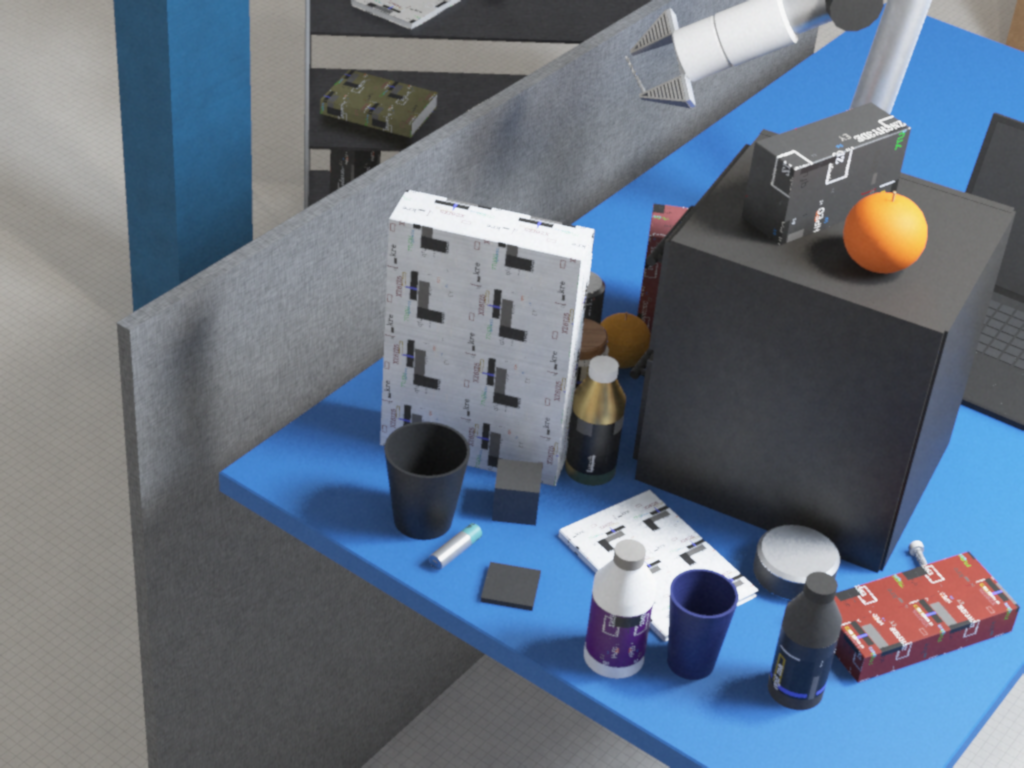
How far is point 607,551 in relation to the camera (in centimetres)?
195.5

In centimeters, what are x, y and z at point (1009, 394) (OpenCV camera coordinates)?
(58.2, 1.2, 220.9)

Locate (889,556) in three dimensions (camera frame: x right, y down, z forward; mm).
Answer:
(397, 181, 1985)

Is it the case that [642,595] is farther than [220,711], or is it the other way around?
[220,711]

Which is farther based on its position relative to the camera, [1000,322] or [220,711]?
[220,711]

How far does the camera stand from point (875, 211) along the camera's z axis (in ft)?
5.922

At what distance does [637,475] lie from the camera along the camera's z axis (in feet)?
6.743

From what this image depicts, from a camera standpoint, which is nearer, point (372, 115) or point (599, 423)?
point (599, 423)

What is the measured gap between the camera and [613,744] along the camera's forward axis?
299.1 cm

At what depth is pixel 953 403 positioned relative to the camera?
6.697 ft

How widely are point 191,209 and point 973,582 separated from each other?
195.1 cm

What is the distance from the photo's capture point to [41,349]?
366.0cm

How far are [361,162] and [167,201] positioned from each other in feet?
2.116

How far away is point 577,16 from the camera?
3.778m

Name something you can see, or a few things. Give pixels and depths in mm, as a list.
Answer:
- bottle (620, 612): 1774 mm
- block (517, 492): 1964 mm

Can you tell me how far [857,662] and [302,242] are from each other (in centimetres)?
79.3

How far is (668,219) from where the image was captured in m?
2.186

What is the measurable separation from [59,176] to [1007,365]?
249.5 cm
